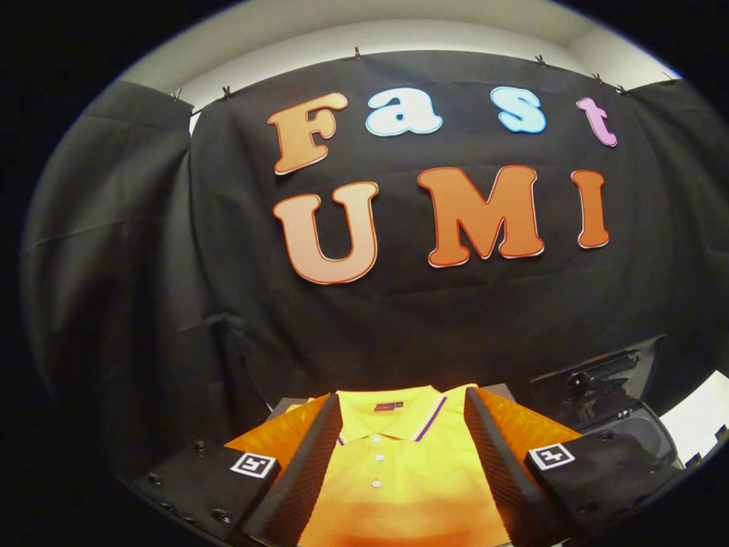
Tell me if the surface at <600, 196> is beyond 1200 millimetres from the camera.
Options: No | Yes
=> No
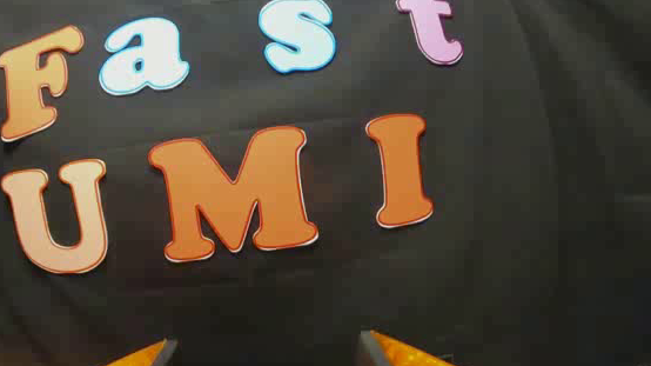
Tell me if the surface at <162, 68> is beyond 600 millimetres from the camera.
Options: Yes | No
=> Yes
